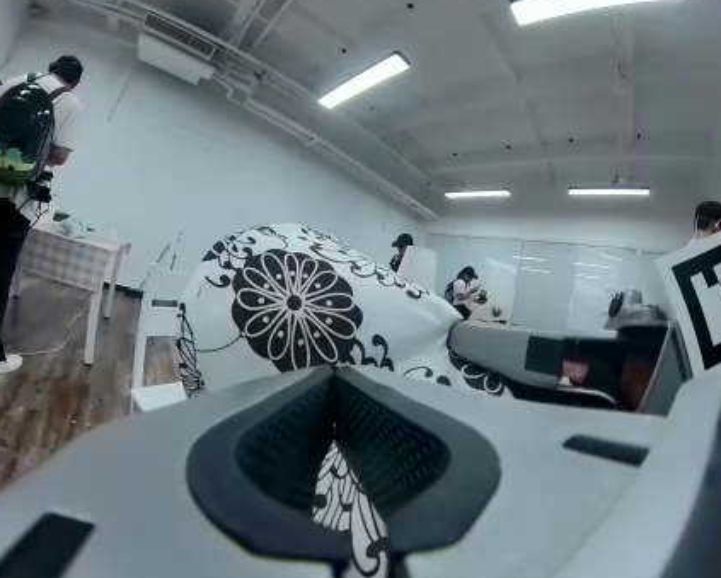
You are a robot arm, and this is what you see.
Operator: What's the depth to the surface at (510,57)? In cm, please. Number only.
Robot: 193
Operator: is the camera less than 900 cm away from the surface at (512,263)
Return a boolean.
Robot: True
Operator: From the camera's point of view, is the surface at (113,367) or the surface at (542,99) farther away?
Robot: surface at (542,99)
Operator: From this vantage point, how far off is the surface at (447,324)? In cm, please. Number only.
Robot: 23
